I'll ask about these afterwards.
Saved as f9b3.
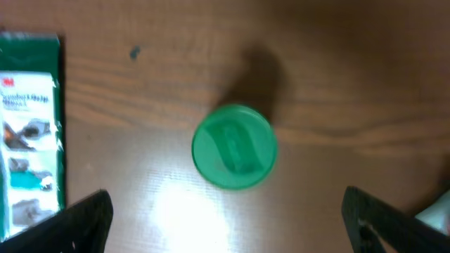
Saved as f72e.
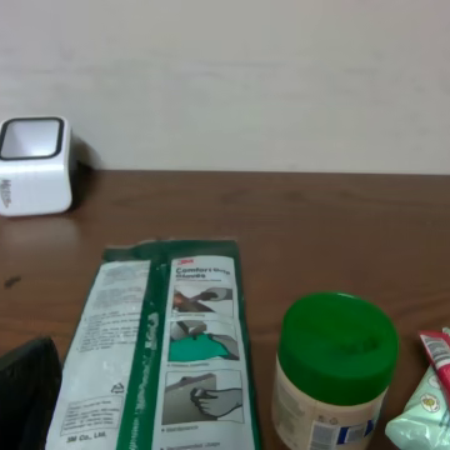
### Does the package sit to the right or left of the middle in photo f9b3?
left

